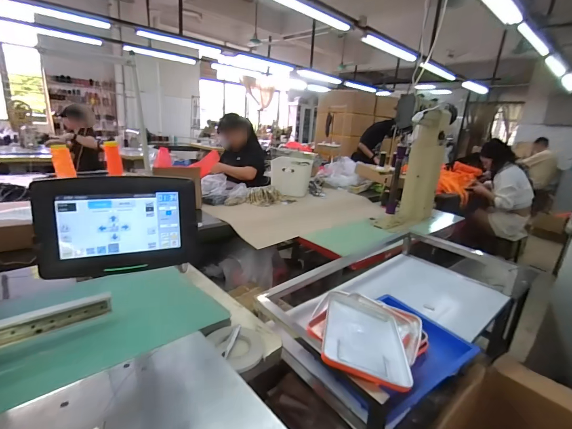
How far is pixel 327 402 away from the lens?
66.0cm

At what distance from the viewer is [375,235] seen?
61.51 inches

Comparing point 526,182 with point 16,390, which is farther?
point 526,182

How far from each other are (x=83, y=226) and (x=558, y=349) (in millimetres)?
1722

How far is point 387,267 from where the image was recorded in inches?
50.57

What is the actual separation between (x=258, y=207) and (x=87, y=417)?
1.26m

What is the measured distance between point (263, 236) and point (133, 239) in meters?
1.14

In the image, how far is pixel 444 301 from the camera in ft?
3.76

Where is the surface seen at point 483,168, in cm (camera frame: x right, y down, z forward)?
(158.7, -36.8, 244.8)

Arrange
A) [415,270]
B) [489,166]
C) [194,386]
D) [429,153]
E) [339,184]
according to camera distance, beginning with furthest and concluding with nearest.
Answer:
[489,166], [339,184], [429,153], [415,270], [194,386]

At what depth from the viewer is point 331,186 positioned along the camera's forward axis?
7.066 feet

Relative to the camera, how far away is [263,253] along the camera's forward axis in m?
1.36

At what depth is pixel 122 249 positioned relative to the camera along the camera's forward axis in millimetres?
445

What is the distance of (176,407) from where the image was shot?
1.342ft

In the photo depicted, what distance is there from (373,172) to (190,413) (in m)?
1.98

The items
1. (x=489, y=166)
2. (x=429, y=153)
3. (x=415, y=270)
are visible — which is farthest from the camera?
(x=489, y=166)

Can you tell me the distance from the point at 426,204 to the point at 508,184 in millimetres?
679

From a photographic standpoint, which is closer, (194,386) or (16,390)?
(194,386)

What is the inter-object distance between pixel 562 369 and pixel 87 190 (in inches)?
68.61

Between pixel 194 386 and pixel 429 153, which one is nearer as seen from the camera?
pixel 194 386

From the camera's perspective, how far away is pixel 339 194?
71.23 inches

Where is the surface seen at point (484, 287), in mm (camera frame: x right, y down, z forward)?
(671, 248, 1033)

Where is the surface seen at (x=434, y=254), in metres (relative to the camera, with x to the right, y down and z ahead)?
(0.578, 0.156, 1.188)
